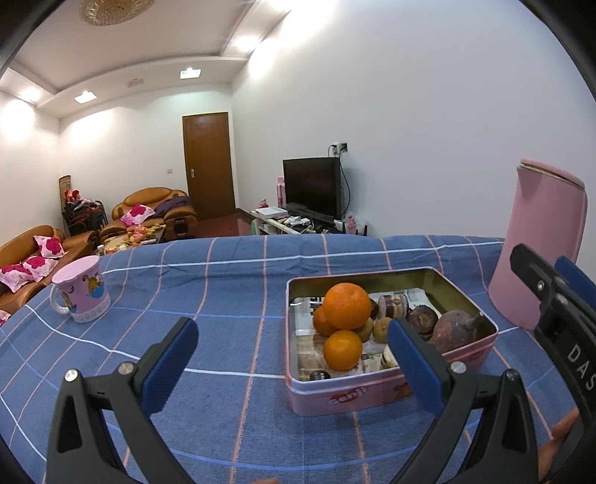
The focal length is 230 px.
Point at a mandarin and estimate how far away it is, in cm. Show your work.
Pixel: (346, 303)
Opposite edges: (346, 282), (346, 329)
Size in pixels = 329 - 282 = 47 px
True size ≈ 4.4 cm
Distance = focal length * true size / size in pixels = 230 * 4.4 / 47 = 21.5 cm
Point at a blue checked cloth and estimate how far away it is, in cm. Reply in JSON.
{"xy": [228, 424], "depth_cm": 13.9}
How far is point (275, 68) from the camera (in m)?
2.06
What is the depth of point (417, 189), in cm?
108.7
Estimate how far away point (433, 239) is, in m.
0.33
